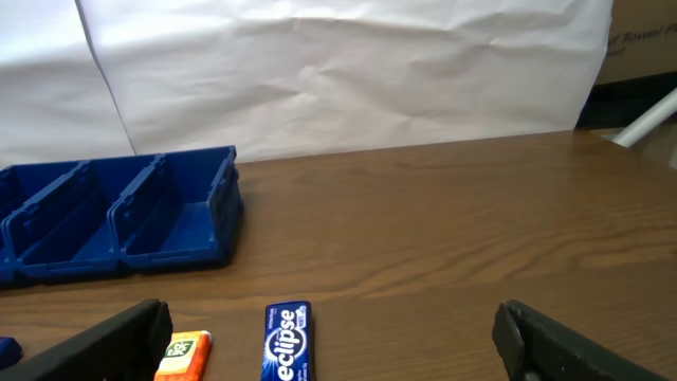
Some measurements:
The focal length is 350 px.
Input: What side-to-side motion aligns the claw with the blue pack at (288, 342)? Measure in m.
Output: Maybe 0.039 metres to the left.
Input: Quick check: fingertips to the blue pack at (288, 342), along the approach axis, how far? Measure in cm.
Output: That'd be 10.4 centimetres.
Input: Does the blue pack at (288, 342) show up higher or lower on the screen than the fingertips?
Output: The blue pack at (288, 342) is lower in the photo.
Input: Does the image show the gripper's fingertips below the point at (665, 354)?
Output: No.
